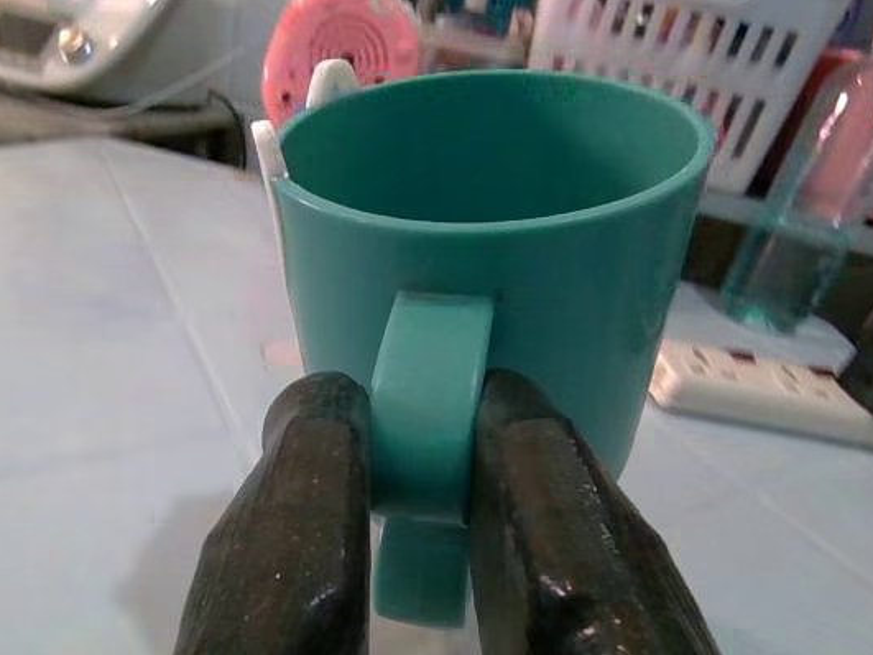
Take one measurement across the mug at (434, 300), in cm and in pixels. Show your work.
True span ≈ 7.4 cm
Edge pixels: (296, 327), (684, 254)
Span in the image = √((684 − 296)² + (327 − 254)²) = 395 px
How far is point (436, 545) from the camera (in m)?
0.095
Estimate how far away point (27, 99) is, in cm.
77.3
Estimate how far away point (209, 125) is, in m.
0.906
